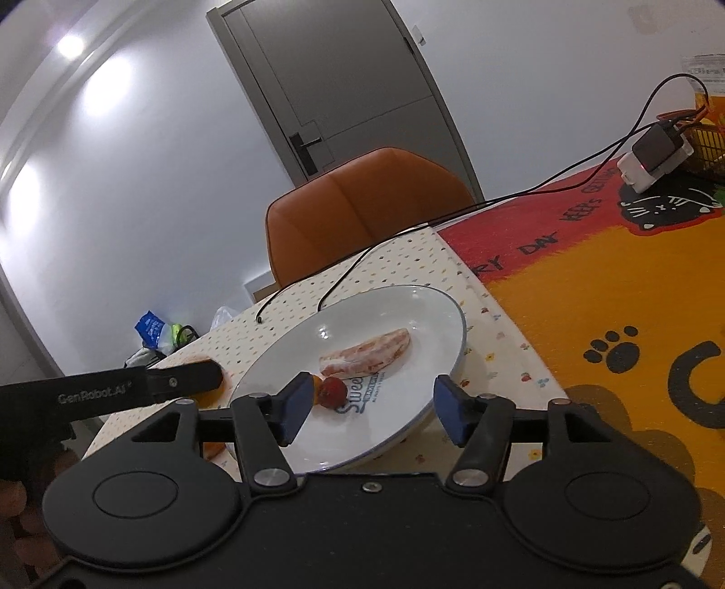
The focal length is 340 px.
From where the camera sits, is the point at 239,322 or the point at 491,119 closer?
the point at 239,322

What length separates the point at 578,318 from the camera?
227 millimetres

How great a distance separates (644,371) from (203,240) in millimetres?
1963

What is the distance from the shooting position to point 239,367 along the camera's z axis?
41.2cm

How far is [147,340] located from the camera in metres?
1.679

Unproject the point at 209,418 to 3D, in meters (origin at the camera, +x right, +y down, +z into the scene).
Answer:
(-0.046, 0.034, 0.084)

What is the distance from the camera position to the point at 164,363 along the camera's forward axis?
0.610 metres

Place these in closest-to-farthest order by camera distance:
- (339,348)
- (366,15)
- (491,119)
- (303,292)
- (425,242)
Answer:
(339,348), (425,242), (303,292), (491,119), (366,15)

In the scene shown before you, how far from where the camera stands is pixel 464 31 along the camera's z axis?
2.984 ft

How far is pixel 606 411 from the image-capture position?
15.2cm

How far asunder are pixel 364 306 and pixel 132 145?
6.532 ft

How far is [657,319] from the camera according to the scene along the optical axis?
17.9 centimetres

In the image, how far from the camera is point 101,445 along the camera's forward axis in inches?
15.81

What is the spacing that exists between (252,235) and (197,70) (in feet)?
3.357

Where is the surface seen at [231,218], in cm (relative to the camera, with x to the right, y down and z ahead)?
(-76.8, -44.4, 169.3)

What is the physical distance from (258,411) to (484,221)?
1.512ft

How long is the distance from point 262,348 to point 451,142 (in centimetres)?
158.3

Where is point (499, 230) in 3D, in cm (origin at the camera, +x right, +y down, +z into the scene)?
(17.0, -9.4, 42.8)

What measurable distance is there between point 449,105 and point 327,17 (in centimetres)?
81.1

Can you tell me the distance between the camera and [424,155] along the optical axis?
1.635 m

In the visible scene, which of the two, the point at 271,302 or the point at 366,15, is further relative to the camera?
the point at 366,15

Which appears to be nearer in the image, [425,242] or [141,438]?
[141,438]

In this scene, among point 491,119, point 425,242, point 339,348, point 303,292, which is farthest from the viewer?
point 491,119
